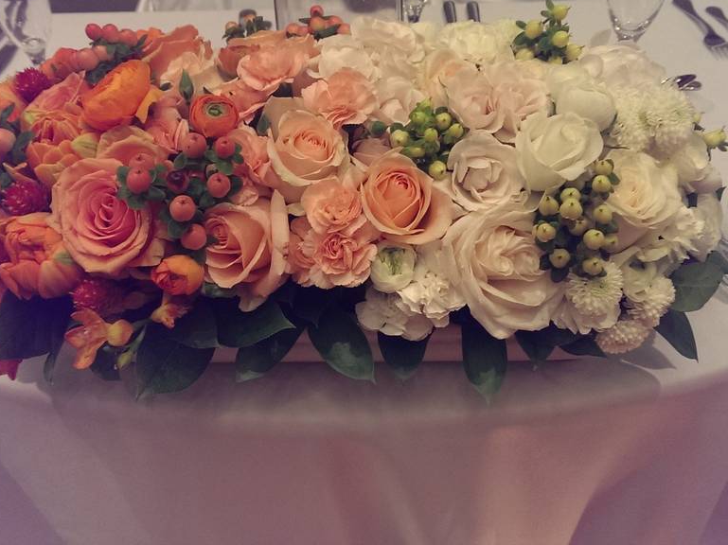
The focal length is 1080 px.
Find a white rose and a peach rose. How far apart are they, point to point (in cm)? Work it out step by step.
White rose: at (501, 271), depth: about 53.5 cm
Peach rose: at (102, 220), depth: about 55.2 cm
Difference in the image plane: about 20.2 cm
Depth difference = 55.2 - 53.5 = 1.7 cm
Straight-line distance = sqrt(difference in the image plane^2 + depth difference^2) = sqrt(20.2^2 + 1.7^2) = 20.3 cm
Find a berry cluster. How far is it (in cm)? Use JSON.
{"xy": [184, 185], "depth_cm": 55.2}
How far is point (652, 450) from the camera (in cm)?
63.6
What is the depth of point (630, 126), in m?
0.551
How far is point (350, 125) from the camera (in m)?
0.582
